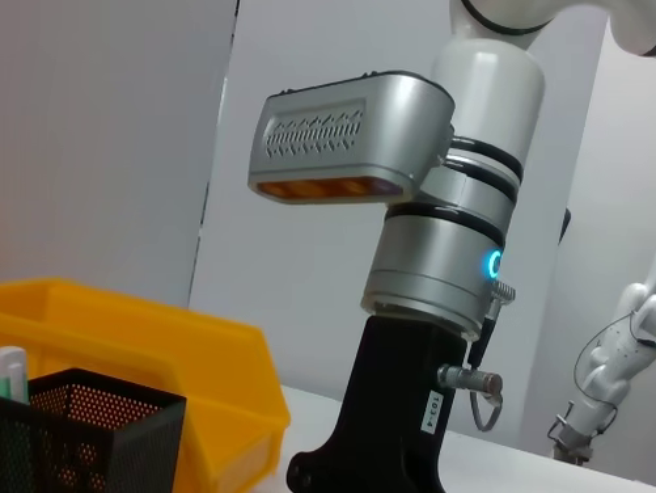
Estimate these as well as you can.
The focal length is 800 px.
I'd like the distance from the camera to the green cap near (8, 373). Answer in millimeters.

That's 367 mm.

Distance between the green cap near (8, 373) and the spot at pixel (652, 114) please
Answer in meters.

2.36 m or so.

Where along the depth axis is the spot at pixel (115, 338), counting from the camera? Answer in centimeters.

Its depth is about 59 cm.

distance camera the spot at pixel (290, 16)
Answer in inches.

Roughly 35 in.

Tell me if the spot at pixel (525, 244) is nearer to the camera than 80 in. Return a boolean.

true

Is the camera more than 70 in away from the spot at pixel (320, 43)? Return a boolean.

false

